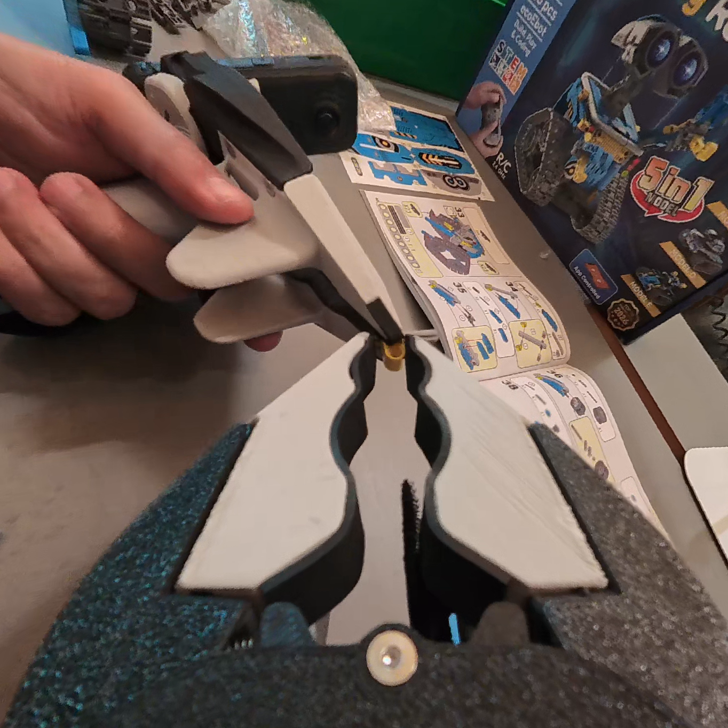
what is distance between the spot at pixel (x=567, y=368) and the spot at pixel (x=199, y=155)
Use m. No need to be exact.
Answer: 0.30
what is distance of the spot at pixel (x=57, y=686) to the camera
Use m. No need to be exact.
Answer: 0.05
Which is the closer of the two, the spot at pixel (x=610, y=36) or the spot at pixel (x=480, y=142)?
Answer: spot at pixel (x=610, y=36)
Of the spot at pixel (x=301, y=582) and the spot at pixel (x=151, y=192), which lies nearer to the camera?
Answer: spot at pixel (x=301, y=582)
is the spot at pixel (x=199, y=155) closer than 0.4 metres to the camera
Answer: Yes.
